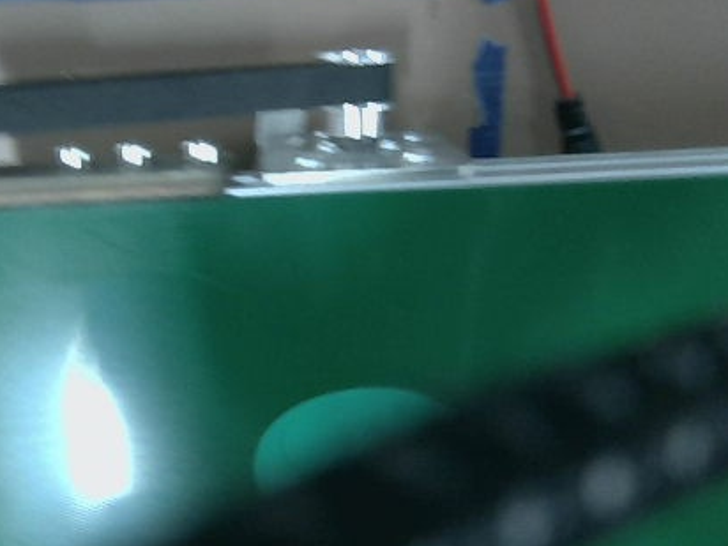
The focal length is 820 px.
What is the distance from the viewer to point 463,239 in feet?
0.61

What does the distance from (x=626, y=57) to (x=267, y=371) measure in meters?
0.14

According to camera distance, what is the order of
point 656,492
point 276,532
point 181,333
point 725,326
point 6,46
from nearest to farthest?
point 276,532
point 656,492
point 725,326
point 181,333
point 6,46

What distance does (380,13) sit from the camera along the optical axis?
9.33 inches

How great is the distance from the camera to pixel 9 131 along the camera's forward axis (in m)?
0.18

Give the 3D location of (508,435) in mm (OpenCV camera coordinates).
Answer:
(22, 25, 126)

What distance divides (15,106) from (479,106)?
0.13 metres

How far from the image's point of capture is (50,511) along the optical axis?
0.20 meters

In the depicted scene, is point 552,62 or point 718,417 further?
point 552,62

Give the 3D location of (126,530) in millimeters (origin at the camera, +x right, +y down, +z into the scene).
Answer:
(-60, 65, 203)

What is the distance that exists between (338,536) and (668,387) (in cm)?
6.3

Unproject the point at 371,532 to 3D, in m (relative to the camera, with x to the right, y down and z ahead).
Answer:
(0.001, 0.037, 0.119)

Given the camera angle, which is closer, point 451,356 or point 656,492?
point 656,492

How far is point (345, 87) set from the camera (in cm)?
20.2

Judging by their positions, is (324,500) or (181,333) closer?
(324,500)

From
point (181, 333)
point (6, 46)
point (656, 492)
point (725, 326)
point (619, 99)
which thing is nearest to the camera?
point (656, 492)

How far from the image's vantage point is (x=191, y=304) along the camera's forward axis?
185 millimetres

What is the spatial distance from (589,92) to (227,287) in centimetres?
13.1

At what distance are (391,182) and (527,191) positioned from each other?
0.099 feet

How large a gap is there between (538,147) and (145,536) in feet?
0.52

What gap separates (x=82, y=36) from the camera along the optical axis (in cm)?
23.0

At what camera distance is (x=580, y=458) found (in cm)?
12.6

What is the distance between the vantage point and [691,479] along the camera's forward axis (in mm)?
141
